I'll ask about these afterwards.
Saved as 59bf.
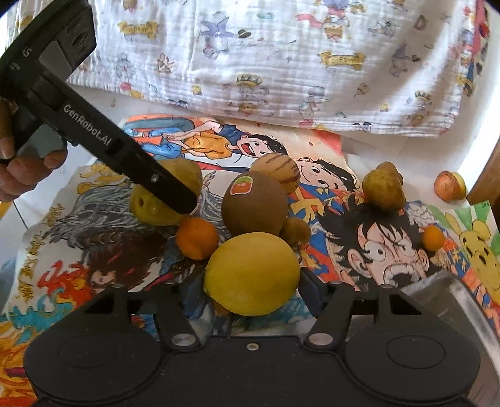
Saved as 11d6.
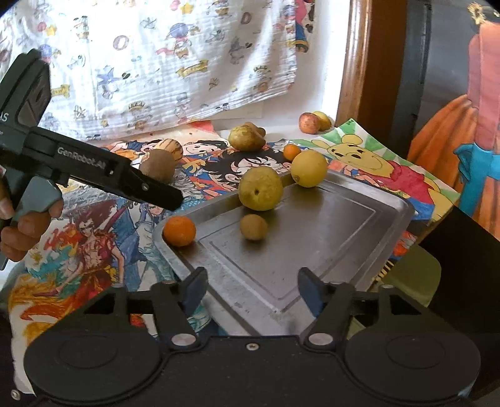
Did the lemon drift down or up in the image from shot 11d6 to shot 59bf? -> Down.
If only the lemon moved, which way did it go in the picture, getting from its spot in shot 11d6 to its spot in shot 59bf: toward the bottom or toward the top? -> Toward the bottom.
